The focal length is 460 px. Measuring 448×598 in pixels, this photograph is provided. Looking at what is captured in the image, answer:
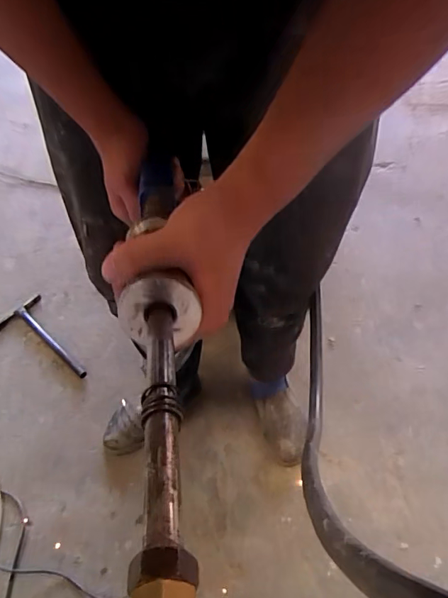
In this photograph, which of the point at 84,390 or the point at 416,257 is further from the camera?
the point at 416,257

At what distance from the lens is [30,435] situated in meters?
1.085

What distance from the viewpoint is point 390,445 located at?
3.380 ft

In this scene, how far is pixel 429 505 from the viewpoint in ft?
3.068

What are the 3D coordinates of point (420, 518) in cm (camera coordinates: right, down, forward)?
(42.7, 47.9, 92.8)

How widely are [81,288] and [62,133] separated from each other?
2.587ft

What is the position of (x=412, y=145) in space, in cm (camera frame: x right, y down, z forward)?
(65.8, -51.0, 172.5)

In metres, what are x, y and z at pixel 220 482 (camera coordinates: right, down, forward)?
(-0.008, 0.431, 1.012)

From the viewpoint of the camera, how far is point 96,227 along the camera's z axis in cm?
65.4

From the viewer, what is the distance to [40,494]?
3.220ft

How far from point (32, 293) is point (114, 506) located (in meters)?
0.690

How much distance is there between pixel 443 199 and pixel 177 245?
1470 mm

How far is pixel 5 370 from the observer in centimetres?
121.3

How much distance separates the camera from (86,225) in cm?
65.4

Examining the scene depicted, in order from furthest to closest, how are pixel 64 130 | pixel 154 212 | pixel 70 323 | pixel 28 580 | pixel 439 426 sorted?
pixel 70 323 > pixel 439 426 > pixel 28 580 > pixel 64 130 > pixel 154 212

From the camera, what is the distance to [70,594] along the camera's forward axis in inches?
33.96

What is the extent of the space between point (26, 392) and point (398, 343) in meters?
0.970

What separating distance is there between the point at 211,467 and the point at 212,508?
97 millimetres

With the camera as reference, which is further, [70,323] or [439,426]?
[70,323]

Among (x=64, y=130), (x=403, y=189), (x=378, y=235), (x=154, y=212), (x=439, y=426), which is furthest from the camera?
(x=403, y=189)

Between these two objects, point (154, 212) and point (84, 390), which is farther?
point (84, 390)

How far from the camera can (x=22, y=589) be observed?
87.0 cm

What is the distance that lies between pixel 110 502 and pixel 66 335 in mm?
487
